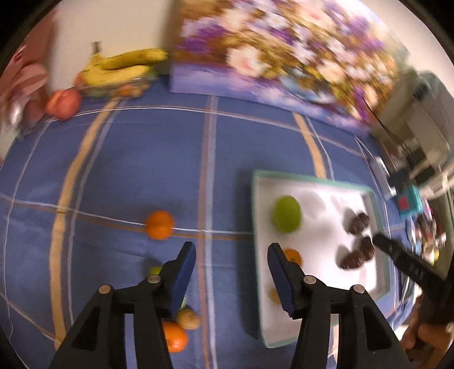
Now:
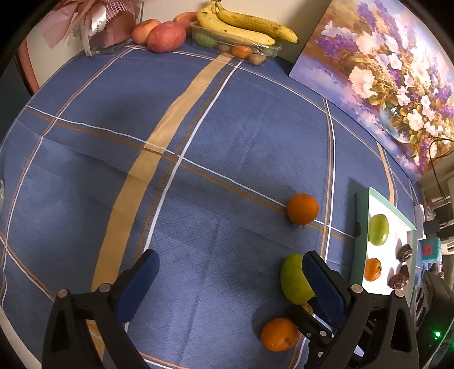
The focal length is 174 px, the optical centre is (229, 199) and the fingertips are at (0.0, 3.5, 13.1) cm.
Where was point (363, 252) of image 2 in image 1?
[256, 249]
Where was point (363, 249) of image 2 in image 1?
[256, 245]
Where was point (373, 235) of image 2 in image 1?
[279, 222]
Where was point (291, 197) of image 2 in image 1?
[147, 217]
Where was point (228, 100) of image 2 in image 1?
[106, 147]
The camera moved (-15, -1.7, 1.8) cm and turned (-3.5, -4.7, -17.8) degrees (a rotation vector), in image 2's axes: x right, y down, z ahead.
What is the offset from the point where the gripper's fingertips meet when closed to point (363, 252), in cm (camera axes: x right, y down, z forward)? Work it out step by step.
Same point in image 1: (256, 249)
Lens distortion: too large to triangulate
Depth ≈ 17.7 cm
Right of the camera ≈ 18.1 cm
Down from the camera ≈ 7.1 cm
Offset = (right, down, depth) - fingertips = (18.1, 7.1, 17.7) - (0.0, 3.5, 13.1) = (18.1, 3.6, 4.6) cm
Would closing now pinch that exact spot? no
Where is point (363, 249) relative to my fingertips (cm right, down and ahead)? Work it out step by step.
Same point in image 1: (256, 245)
Lens distortion: too large to triangulate
Depth ≈ 17.8 cm
Right of the camera ≈ 18.3 cm
Down from the camera ≈ 6.7 cm
Offset = (right, down, depth) - fingertips = (18.3, 6.7, 17.8) - (0.0, 3.5, 13.1) = (18.3, 3.2, 4.7) cm
Would closing now pinch that exact spot? no
